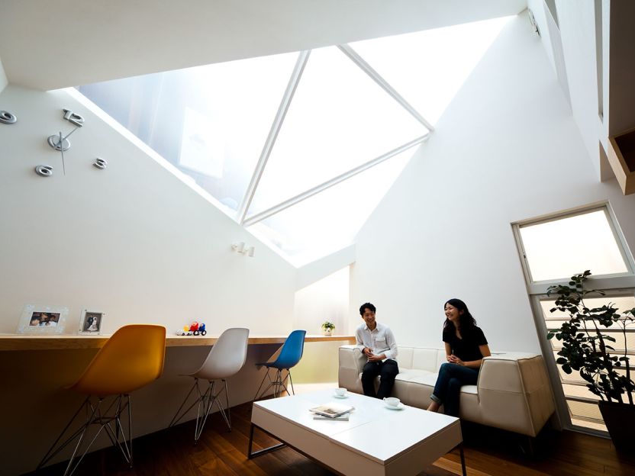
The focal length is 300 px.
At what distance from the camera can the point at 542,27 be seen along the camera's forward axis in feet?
10.2

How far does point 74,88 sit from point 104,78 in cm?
65

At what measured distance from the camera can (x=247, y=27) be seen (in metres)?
2.20

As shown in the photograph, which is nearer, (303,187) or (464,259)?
(464,259)

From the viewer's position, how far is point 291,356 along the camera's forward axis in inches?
136

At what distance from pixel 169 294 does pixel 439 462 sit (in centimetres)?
293

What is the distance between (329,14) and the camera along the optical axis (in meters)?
2.24

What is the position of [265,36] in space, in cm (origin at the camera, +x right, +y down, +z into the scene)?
(-39, -153, 232)

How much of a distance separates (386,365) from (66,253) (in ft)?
10.4

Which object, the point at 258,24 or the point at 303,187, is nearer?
the point at 258,24

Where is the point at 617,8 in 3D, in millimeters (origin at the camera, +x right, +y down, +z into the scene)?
(1237, -945, 1154)

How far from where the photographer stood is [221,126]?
3.64 m

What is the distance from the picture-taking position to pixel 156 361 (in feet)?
7.54

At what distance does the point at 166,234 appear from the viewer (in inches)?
135

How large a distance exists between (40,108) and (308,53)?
241cm

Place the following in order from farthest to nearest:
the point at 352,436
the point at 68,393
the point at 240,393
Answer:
the point at 240,393, the point at 68,393, the point at 352,436

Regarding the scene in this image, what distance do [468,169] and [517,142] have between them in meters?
0.64

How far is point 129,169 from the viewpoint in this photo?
322cm

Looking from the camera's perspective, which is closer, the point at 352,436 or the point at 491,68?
the point at 352,436

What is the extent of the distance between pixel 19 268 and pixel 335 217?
3.95m

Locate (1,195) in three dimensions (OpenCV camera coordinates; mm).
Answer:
(-2436, -327, 2512)

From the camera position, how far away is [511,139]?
356 cm

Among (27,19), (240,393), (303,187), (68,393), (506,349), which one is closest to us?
(27,19)
